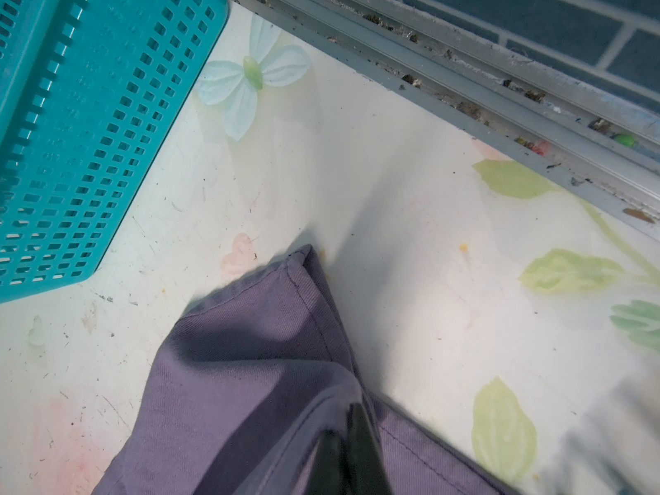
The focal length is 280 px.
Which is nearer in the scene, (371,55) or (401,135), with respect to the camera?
(401,135)

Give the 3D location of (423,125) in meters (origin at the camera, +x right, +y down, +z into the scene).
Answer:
(0.059, -0.071, 0.174)

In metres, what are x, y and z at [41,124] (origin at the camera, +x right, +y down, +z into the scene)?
(-0.181, -0.072, 0.186)

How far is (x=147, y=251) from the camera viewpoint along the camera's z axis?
0.267m

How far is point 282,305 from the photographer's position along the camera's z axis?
19.4cm

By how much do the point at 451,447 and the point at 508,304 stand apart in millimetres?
84

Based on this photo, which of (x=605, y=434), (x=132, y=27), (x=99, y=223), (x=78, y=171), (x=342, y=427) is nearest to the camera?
(x=342, y=427)

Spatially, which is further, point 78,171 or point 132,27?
point 78,171

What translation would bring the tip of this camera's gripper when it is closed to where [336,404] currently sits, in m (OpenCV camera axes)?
(-0.001, -0.002, 0.002)

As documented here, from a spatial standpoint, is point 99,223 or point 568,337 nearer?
point 568,337

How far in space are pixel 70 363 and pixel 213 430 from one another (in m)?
0.217

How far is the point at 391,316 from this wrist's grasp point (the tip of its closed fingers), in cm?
8.9

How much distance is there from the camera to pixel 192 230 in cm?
24.6

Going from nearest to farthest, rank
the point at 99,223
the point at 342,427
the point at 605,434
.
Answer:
the point at 342,427, the point at 605,434, the point at 99,223

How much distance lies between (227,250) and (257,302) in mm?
52

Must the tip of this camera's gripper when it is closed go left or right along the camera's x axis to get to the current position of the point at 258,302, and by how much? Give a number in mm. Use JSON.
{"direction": "left", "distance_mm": 55}

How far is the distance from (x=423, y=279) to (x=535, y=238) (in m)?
0.062

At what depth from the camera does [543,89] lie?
19.4 centimetres

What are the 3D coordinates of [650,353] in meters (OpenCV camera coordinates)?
(0.152, 0.047, 0.124)

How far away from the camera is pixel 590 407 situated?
13.1 cm

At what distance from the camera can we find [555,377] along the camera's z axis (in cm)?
13.7

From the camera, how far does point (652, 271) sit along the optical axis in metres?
0.126

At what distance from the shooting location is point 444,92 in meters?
0.194

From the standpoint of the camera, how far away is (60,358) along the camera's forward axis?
313mm

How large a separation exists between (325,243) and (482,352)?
0.114 metres

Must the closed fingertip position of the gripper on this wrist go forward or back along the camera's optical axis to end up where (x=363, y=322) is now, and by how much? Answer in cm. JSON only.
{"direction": "forward", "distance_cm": 8.7}
